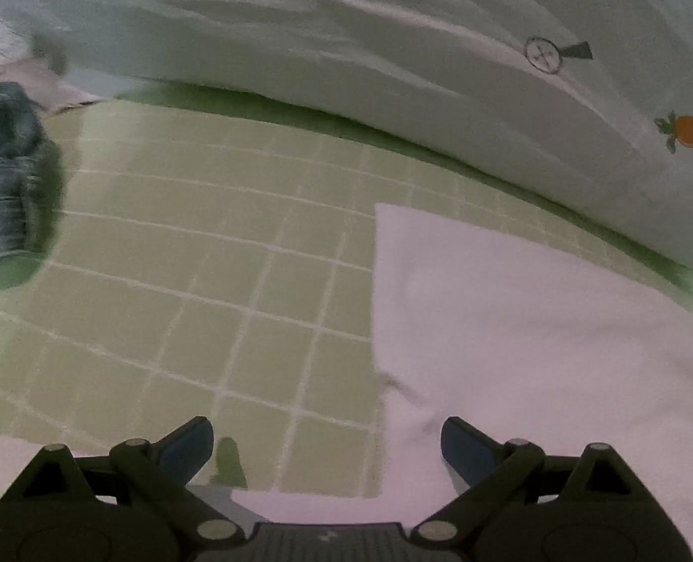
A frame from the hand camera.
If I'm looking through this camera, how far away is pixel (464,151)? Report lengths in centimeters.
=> It's roughly 28.6 centimeters from the lens.
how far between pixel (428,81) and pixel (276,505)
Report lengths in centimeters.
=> Estimated: 27.5 centimeters.
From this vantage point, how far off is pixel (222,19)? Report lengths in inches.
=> Around 8.8 inches.
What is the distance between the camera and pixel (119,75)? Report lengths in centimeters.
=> About 29.4 centimeters from the camera.
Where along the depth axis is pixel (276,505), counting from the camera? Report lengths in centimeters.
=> I'd estimate 14.8 centimeters.
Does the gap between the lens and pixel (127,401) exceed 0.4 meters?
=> No
